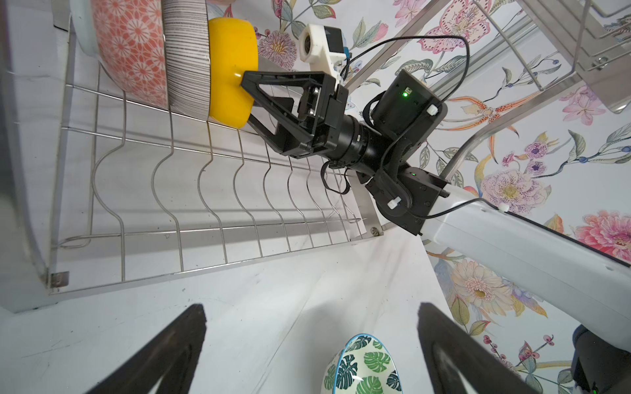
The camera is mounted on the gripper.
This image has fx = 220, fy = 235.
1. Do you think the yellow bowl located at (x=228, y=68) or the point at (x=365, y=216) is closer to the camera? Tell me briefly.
The yellow bowl located at (x=228, y=68) is nearer the lens.
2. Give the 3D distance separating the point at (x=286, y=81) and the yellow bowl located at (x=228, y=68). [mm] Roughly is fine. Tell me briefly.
Close to 57mm.
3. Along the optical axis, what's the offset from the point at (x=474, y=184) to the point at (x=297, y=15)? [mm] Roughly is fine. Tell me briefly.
Looks like -199mm.
